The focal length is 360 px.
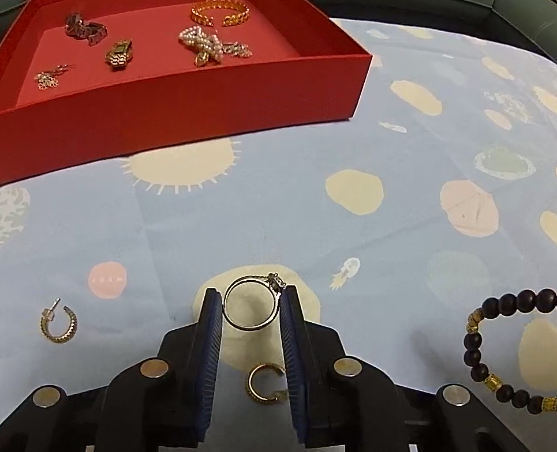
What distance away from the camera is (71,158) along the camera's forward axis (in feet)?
0.565

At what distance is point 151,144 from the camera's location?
188 millimetres

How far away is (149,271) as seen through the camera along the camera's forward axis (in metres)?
0.152

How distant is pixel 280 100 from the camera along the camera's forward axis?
0.197 metres

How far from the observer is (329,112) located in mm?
218

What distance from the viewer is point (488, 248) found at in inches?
7.34

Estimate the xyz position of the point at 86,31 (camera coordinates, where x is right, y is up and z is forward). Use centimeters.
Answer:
(-17.7, 18.1, 26.3)

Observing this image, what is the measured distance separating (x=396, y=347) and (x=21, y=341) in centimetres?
16.6

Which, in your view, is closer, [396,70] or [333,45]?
[333,45]

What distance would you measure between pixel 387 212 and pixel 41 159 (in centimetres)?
19.3

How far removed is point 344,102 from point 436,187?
79 mm

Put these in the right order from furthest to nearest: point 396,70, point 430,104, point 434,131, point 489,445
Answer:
point 396,70 → point 430,104 → point 434,131 → point 489,445

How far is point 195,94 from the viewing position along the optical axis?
172 millimetres

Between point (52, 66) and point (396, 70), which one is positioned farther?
point (396, 70)

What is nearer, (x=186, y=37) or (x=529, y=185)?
(x=529, y=185)

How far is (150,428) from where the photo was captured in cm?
6.1

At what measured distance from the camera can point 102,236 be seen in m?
0.158

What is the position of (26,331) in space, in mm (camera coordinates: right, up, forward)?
(-110, -48, 124)

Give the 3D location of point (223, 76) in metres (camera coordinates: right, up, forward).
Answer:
(-0.027, 0.075, 0.169)

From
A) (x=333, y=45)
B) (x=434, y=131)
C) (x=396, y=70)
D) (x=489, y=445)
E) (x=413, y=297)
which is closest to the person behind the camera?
(x=489, y=445)

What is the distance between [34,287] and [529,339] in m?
0.255

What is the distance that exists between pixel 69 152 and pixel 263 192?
110mm

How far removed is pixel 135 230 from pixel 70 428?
0.114 m
